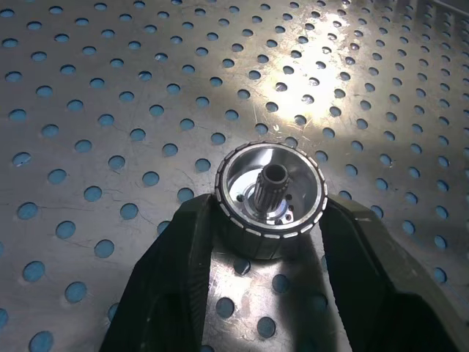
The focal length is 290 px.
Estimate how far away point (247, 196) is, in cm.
10.6
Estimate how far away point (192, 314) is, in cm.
6.8
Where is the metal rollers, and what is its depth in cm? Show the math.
Pixel: (272, 200)
Opposite edges: (264, 216), (276, 163)
Span in the image = sqrt((276 - 264)^2 + (216 - 163)^2) = 54 px
Actual span ≈ 1.9 cm
Distance from the camera = focal length * actual span / span in the image = 290 * 1.9 / 54 = 10.2 cm
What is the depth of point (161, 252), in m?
0.075
